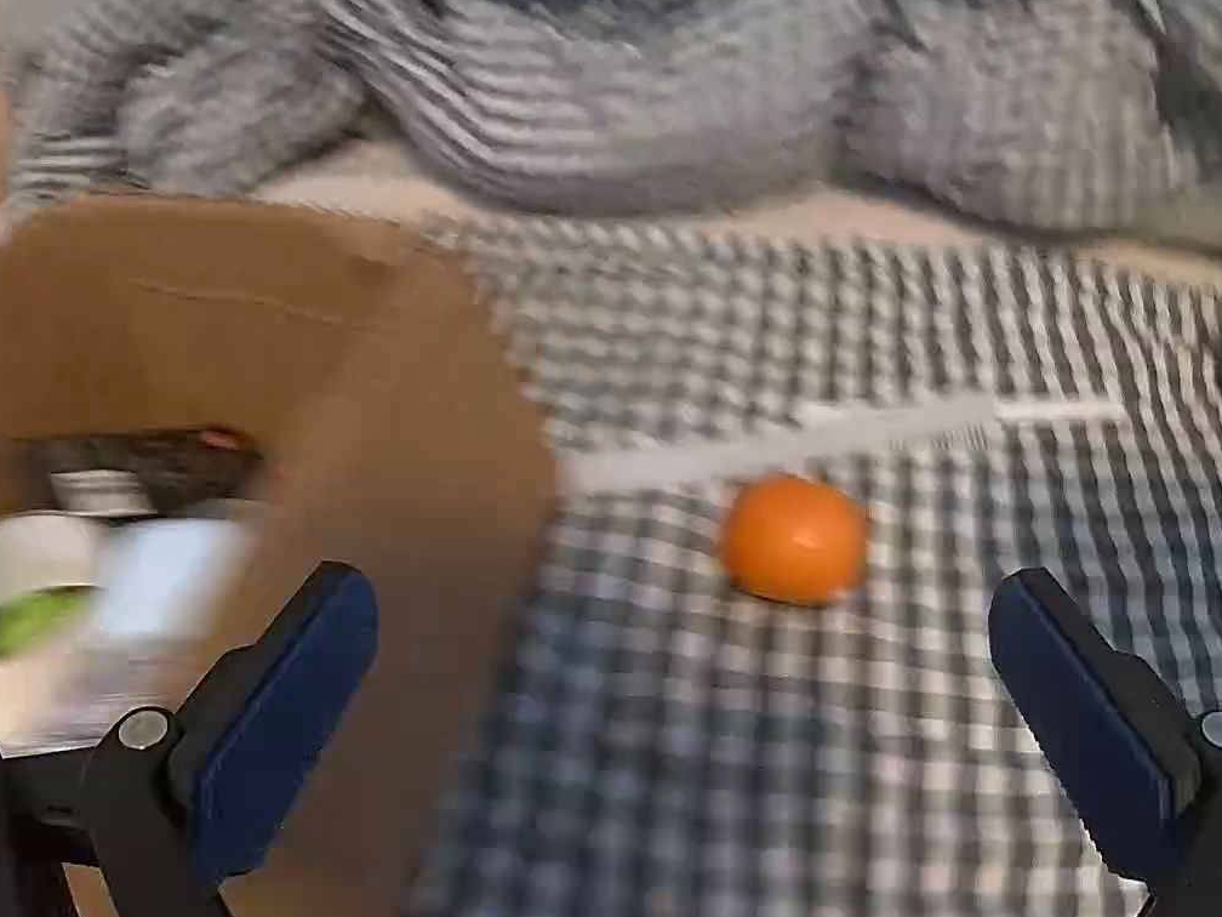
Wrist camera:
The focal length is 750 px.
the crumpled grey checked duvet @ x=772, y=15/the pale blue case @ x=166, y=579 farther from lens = crumpled grey checked duvet
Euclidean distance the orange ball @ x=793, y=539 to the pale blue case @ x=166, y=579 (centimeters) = 20.8
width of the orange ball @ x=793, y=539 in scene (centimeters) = 5.5
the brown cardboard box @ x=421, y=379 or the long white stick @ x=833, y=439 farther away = long white stick
